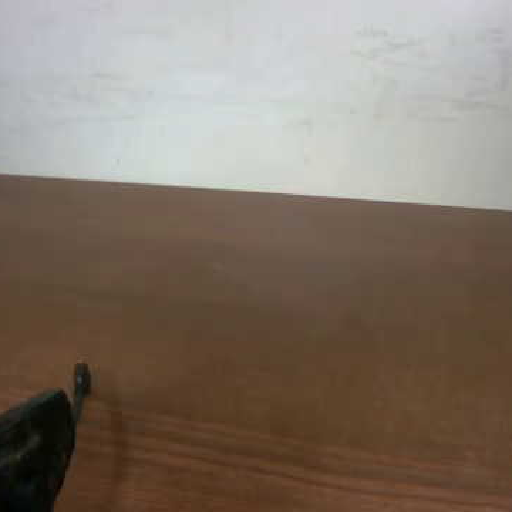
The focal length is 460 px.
Please tell me the depth of the metal-tipped jack as seen from the camera. In centimetres, please. Format: JSON
Answer: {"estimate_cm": 33.6}
Gripper needs to go left or right to reach the metal-tipped jack? Format: JSON
Answer: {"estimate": "left"}
